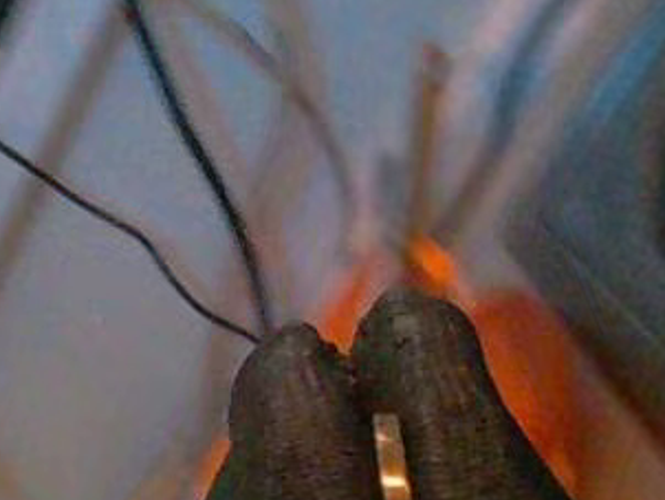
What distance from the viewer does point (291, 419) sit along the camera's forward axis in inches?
2.93

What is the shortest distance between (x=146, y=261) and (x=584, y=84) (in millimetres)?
235

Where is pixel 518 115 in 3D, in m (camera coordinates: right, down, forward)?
(0.094, -0.067, 0.468)

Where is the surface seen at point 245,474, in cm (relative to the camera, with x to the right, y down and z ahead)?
(-0.7, 1.8, 7.1)

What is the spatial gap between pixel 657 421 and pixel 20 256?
0.334 metres

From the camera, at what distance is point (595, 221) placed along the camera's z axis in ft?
1.186

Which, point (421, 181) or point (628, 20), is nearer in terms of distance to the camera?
point (421, 181)

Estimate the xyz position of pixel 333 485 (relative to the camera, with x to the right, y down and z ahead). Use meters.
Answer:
(0.000, 0.018, 0.068)

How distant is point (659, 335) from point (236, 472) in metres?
0.240

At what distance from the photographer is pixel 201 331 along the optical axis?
493mm

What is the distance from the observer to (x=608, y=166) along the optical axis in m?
0.374

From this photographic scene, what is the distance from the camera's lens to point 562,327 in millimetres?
337

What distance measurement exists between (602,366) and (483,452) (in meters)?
0.246

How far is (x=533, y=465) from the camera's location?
0.070 metres

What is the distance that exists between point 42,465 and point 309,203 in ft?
0.752

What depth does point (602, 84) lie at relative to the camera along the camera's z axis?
0.411m

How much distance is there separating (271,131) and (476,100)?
10.6cm

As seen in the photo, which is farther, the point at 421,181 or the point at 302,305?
the point at 302,305

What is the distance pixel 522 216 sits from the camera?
41.4cm

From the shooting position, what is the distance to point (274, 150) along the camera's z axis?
0.462 meters
